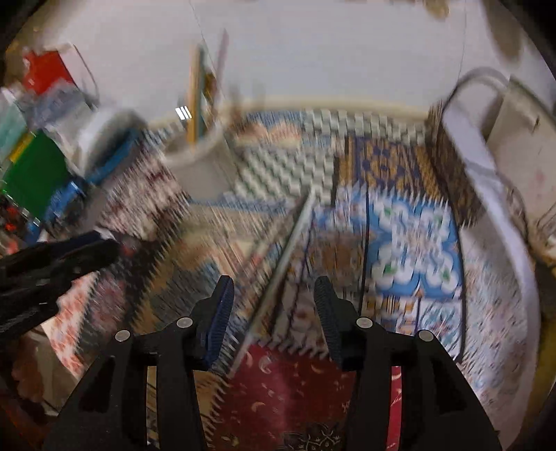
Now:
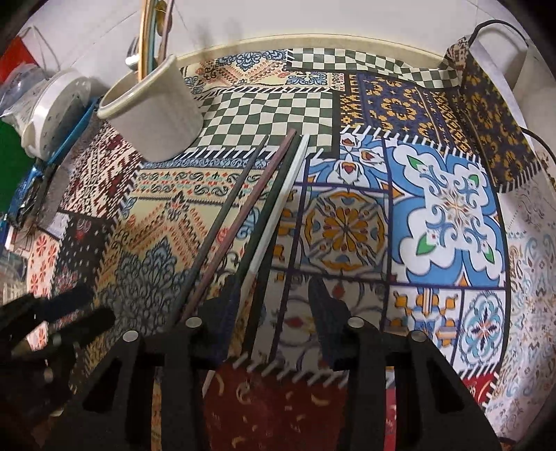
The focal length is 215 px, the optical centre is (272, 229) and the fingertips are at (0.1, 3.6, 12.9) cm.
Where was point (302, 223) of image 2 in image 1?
[308, 253]
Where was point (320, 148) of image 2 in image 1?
[322, 201]
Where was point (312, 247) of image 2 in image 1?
[313, 268]
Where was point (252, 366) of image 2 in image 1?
[273, 345]
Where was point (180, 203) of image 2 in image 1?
[224, 237]
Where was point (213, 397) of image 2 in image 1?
[243, 368]
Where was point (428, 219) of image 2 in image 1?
[393, 251]
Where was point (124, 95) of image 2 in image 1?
[185, 155]
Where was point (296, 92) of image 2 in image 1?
[308, 155]
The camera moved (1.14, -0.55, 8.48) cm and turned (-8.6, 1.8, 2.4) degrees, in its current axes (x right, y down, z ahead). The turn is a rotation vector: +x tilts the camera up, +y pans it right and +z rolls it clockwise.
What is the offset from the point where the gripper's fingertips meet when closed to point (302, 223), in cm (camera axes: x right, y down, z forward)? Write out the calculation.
In image 1: (308, 253)
Lens distortion: small
With the camera's turn undone = (308, 253) rotated by (8.6, -1.8, -2.4) degrees = (301, 219)
Shift in y = 219 - 223 = -4 px, too small to triangulate
Estimated depth ≈ 14.7 cm
Right of the camera = (x - centre x) · depth / focal length = (302 - 272) · 14.7 / 215 = 2.1 cm
Down from the camera = (y - centre y) · depth / focal length = (223 - 229) · 14.7 / 215 = -0.4 cm
From the fingertips = (right, down, depth) - fingertips = (2.1, -0.4, 14.7) - (0.1, 3.6, 12.9) = (2.0, -4.0, 1.8) cm
Between the fingers? no
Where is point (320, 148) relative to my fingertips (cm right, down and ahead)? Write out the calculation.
In image 1: (322, 201)
Lens distortion: too large to triangulate
Estimated depth ≈ 16.6 cm
Right of the camera ≈ 4.1 cm
Down from the camera ≈ -6.7 cm
From the fingertips = (right, down, depth) - fingertips = (4.1, -6.7, 16.6) - (0.1, 3.6, 12.9) = (4.0, -10.3, 3.7) cm
Between the fingers? no
